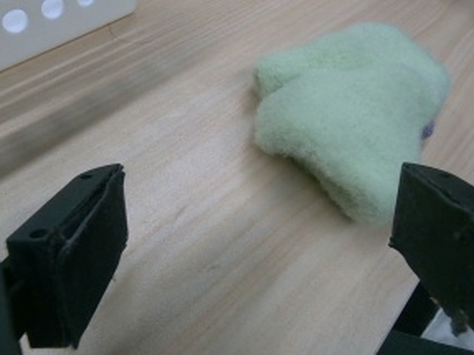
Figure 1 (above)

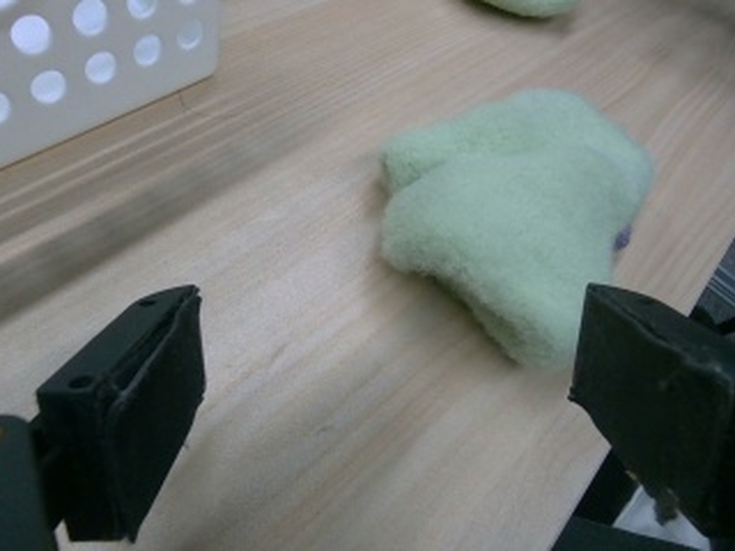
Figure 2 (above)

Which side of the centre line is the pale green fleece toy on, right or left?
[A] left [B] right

[B]

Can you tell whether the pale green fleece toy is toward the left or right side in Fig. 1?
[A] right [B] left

[A]

